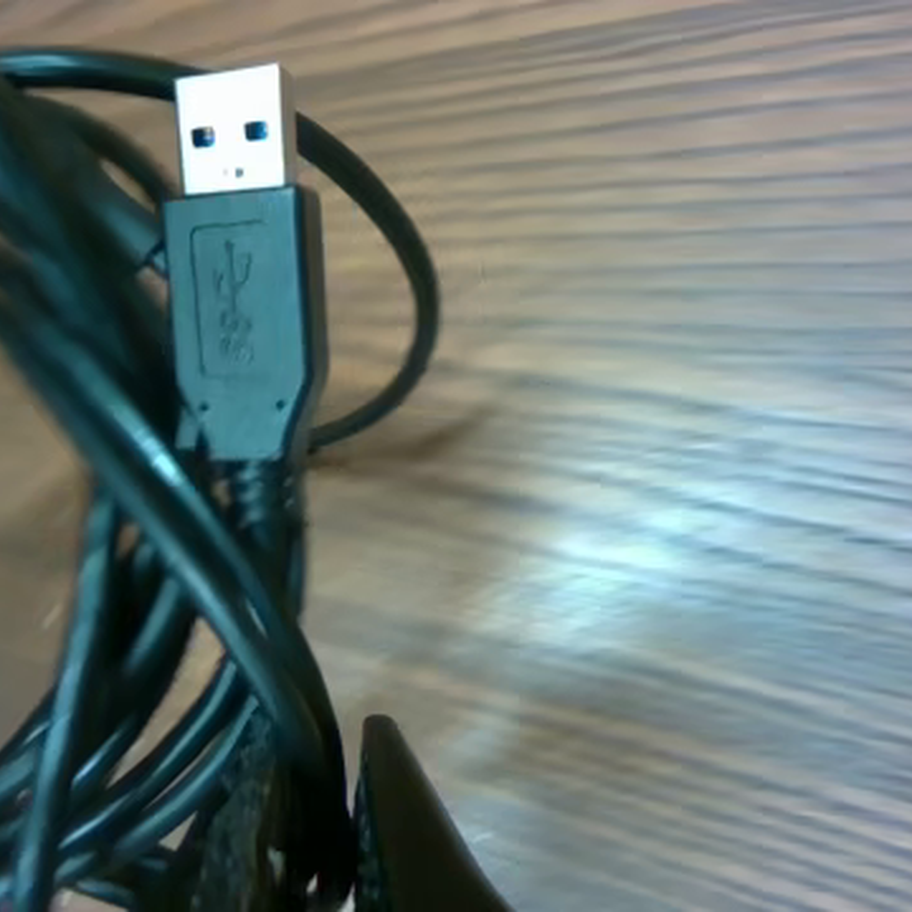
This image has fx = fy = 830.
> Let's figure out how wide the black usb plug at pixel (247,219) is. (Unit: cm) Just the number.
1.8
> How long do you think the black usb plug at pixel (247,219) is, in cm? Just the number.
4.6
